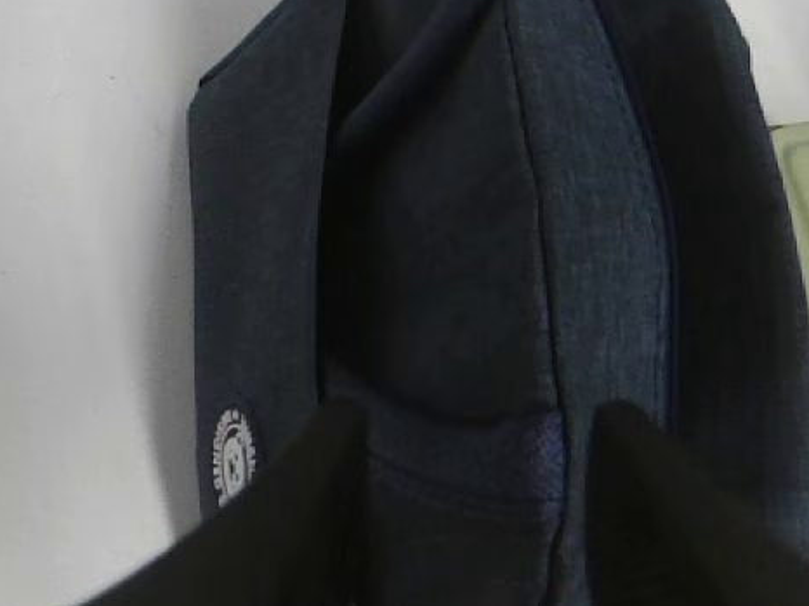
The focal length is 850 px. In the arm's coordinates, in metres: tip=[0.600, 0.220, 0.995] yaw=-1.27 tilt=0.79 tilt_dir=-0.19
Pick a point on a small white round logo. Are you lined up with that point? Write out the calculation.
Small white round logo: pixel (230, 452)
Spot straight below the gripper: (210, 477)
Offset right in the picture: about -0.006 m (as if seen from straight overhead; perspective puts the point's pixel right of the landing spot)
Offset up in the picture: about 0.006 m
Picture right, in the arm's axes = (cos(yaw), sin(yaw)) = (cos(-1.27), sin(-1.27)) = (0.296, -0.955)
Picture up, in the arm's axes = (-sin(yaw), cos(yaw)) = (0.955, 0.296)
Move = offset right * picture right + offset up * picture up = -0.006 * (0.296, -0.955) + 0.006 * (0.955, 0.296) = (0.004, 0.008) m
Target = tip + move = (0.600, 0.220) + (0.004, 0.008) = (0.604, 0.228) m
Length of the move = sqrt(0.004^2 + 0.008^2) = 0.009 m
Lined up (within 0.02 m)? 0.009 < 0.02, so yes
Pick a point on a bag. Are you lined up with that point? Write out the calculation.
Bag: pixel (568, 172)
Spot straight below the gripper: (210, 477)
Offset right in the picture: about 0.033 m
Offset up in the picture: about 0.058 m
Picture right, in the arm's axes = (cos(yaw), sin(yaw)) = (cos(-1.27), sin(-1.27)) = (0.296, -0.955)
Picture up, in the arm's axes = (-sin(yaw), cos(yaw)) = (0.955, 0.296)
Move = offset right * picture right + offset up * picture up = 0.033 * (0.296, -0.955) + 0.058 * (0.955, 0.296) = (0.065, -0.014) m
Target = tip + move = (0.600, 0.220) + (0.065, -0.014) = (0.665, 0.206) m
Length of the move = sqrt(0.065^2 + (-0.014)^2) = 0.066 m
Lined up (within 0.02 m)? 0.066 >= 0.02, so no
